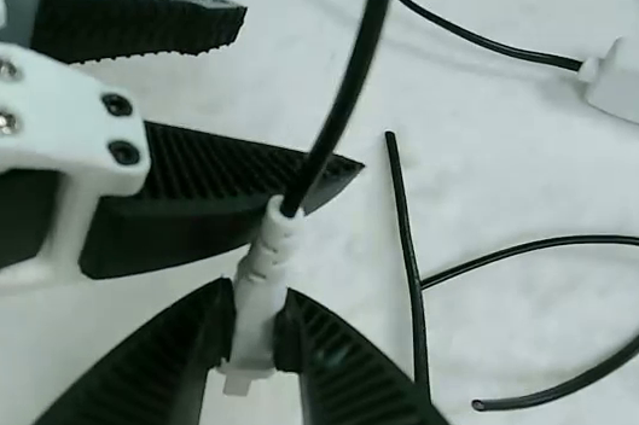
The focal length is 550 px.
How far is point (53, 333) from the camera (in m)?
0.225
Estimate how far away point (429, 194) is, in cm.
24.6
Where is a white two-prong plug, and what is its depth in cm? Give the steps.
Location: (260, 273)
Edge pixels: (234, 290), (285, 301)
Size in the image = sqrt((285 - 234)**2 + (301 - 290)**2) = 52 px
True size ~ 1.2 cm
Distance from the camera = focal length * true size / size in the image = 550 * 1.2 / 52 = 12.7 cm
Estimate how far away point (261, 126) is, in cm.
27.2
